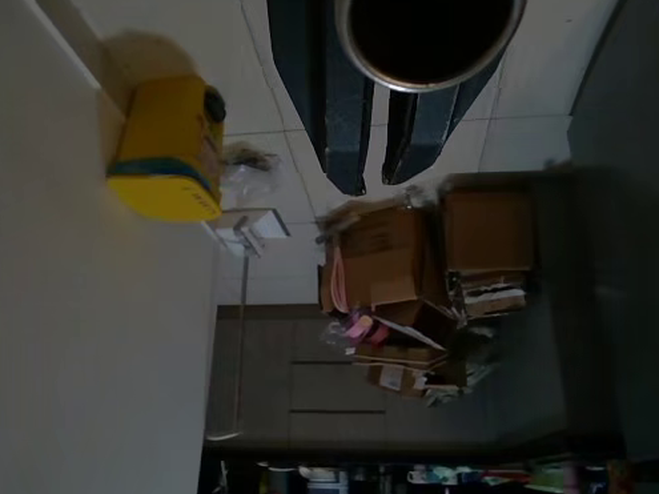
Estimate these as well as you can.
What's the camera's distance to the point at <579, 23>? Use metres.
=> Maybe 1.030 metres.
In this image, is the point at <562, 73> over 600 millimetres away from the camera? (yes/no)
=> yes
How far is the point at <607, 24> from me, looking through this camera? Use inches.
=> 40.6 inches.
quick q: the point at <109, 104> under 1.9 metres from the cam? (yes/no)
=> yes
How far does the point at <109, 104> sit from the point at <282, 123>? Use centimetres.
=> Best guess: 41.3 centimetres.
